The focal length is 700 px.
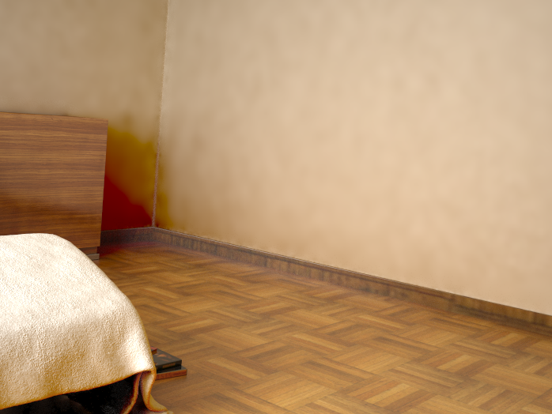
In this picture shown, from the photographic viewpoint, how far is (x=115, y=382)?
202 centimetres

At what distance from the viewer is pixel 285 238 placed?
453 centimetres

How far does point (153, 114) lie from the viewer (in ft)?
17.2

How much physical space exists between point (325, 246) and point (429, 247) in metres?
0.71

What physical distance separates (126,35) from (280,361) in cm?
301

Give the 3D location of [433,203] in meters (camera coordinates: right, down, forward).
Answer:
(0.86, -0.02, 3.83)

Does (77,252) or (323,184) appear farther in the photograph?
(323,184)

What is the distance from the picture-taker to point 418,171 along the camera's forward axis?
3883 millimetres

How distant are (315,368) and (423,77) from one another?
1.83m

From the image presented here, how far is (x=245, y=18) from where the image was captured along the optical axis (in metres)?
4.68

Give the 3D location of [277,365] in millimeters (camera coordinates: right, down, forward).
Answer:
(8, 609, 2788)

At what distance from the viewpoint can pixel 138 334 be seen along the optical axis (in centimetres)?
208

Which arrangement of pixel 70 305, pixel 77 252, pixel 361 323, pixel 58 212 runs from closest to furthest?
pixel 70 305, pixel 77 252, pixel 361 323, pixel 58 212

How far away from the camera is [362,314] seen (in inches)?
143

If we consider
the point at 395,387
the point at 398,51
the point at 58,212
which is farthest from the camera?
the point at 58,212

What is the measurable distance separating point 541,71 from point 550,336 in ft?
4.25

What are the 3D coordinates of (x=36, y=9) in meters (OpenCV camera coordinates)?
(-1.54, -1.27, 4.40)

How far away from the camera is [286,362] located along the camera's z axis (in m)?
2.83

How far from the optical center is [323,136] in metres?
4.30

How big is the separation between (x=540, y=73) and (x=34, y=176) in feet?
9.34

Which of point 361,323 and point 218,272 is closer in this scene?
point 361,323

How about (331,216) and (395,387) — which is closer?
(395,387)

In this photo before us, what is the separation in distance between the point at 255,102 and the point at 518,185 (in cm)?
187
